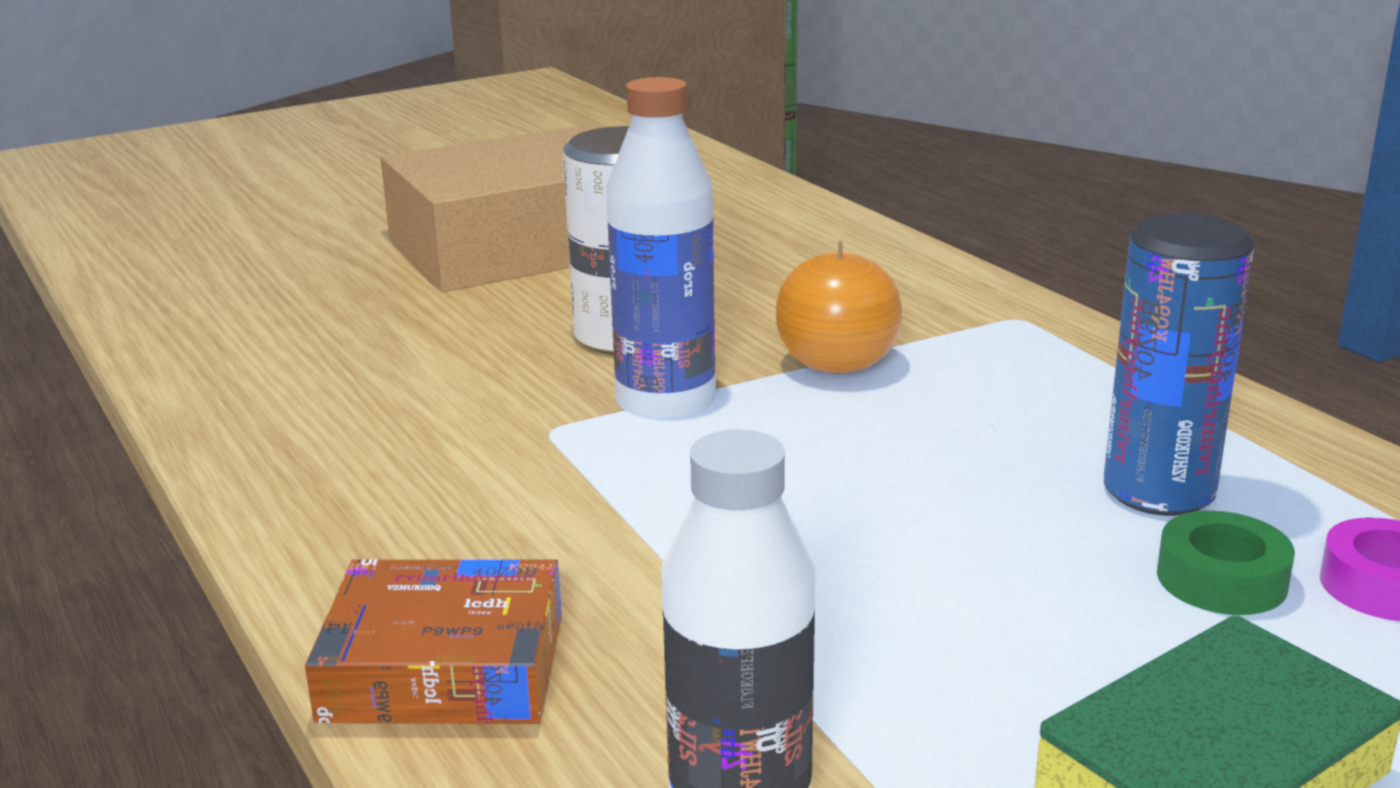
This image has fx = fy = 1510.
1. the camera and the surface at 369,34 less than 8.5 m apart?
Yes
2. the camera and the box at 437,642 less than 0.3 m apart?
No
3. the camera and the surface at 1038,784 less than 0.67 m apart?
Yes
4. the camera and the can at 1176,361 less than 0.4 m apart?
No
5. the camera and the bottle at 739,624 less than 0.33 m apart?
No
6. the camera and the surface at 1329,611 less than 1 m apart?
Yes
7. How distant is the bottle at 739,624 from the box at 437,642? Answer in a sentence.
The actual distance between the box at 437,642 and the bottle at 739,624 is close to 0.158 m.
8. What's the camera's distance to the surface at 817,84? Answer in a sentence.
Relative to the camera, the surface at 817,84 sits at a depth of 4.153 m.
